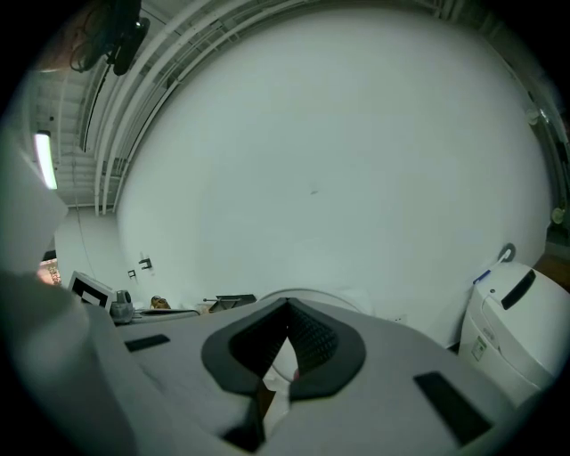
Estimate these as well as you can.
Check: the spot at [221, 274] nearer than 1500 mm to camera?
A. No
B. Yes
B.
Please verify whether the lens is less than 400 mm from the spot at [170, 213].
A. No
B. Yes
A.
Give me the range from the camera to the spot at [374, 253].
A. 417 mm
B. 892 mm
A.
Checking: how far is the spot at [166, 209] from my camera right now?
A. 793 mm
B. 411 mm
A.
